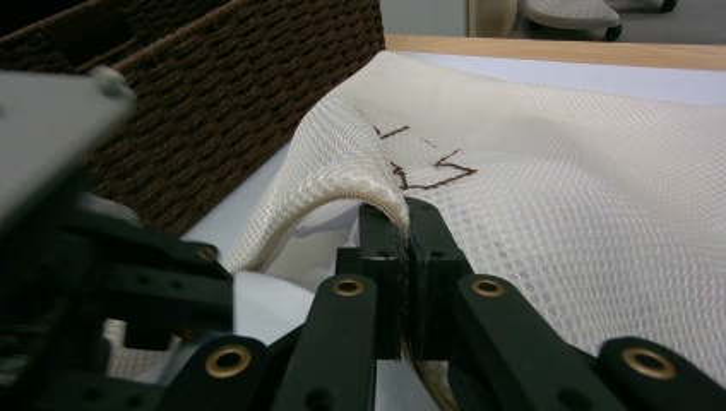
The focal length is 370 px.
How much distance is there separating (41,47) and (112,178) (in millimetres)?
274

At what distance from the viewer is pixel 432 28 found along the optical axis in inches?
53.53

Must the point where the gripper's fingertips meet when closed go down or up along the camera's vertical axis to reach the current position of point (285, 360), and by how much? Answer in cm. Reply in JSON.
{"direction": "down", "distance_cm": 2.0}

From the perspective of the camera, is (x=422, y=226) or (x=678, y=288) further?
(x=678, y=288)

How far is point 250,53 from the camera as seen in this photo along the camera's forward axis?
0.29m

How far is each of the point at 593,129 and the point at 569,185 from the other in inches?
4.89

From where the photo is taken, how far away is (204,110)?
0.27 metres

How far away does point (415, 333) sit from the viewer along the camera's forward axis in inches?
3.36

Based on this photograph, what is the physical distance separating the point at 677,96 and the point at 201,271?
35.1 cm

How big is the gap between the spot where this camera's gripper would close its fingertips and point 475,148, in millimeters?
189

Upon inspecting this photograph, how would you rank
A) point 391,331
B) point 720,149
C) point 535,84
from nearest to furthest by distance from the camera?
1. point 391,331
2. point 720,149
3. point 535,84

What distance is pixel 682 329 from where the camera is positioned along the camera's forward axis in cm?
15.3

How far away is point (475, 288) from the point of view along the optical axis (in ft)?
0.23

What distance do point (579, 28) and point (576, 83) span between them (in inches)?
57.57

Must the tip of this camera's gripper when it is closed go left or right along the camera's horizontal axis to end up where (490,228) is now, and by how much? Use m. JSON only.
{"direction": "right", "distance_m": 0.042}

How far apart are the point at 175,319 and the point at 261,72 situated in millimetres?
222

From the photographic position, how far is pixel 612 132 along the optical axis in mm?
258

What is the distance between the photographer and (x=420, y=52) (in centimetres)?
43.2

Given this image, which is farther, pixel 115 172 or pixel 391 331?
pixel 115 172

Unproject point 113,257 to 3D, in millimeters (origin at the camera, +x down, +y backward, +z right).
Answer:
(19, -131, -88)

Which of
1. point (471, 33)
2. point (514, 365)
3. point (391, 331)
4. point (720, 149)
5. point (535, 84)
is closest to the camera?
point (514, 365)

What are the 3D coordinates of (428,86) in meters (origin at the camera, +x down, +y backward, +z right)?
(-0.105, -0.328, 0.059)

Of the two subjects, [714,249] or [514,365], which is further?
[714,249]

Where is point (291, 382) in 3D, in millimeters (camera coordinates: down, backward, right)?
(24, -50, -9)

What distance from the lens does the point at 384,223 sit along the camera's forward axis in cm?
9.6

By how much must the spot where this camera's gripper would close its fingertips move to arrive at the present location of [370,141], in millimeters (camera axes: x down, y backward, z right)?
(-35, -54, -5)

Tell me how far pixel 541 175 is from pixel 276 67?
22.8 cm
